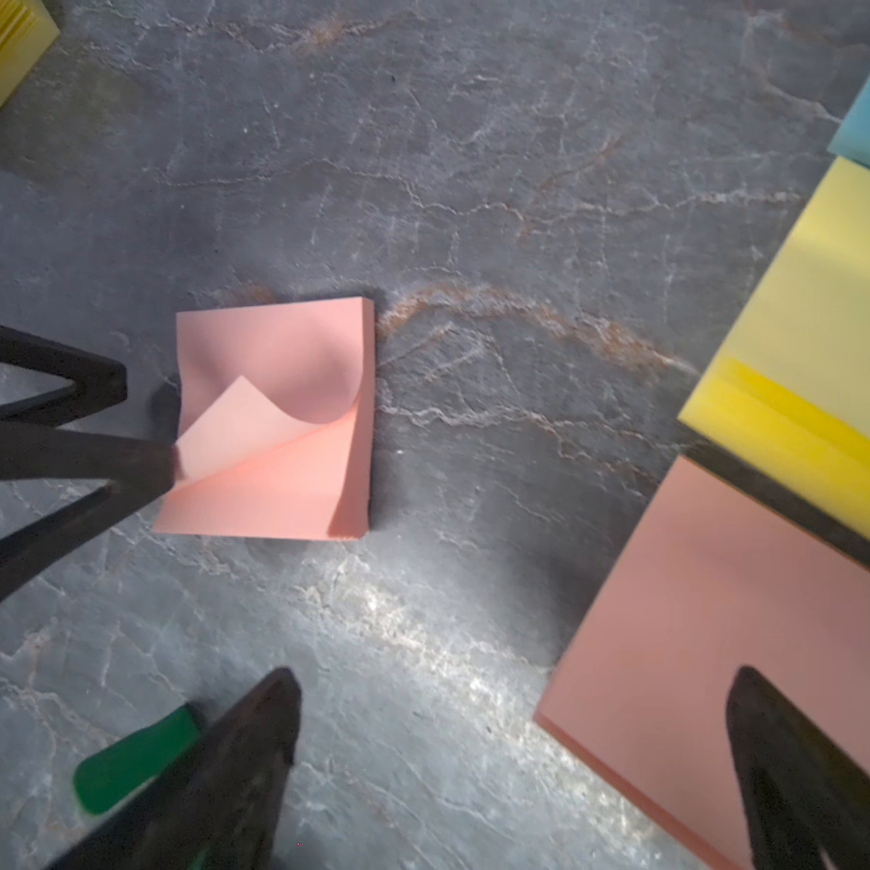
In the end effector frame, what up/down move lines me up with the top page at (x=236, y=422)?
17 millimeters up.

Lateral shift needed to align the end effector with the top page at (x=236, y=422)?
(a) 90 millimeters right (b) 90 millimeters left
b

Report the distance the top page at (x=236, y=422) lies ahead of the fingertips along the gripper's heading.
(a) 51 millimeters (b) 194 millimeters (c) 79 millimeters (d) 124 millimeters
c

